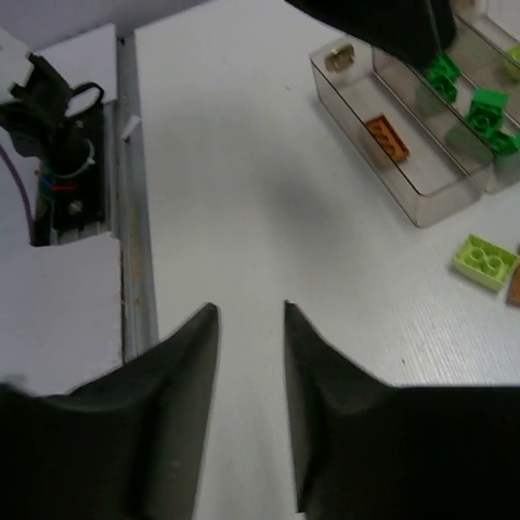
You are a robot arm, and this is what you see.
(1) Would a 60 mm slot accommodate the green brick at <483, 262> widthwise? Reply YES or NO.
Solution: YES
(2) How far is the green brick at <483, 262> from me, looking through this camera?
Solution: about 381 mm
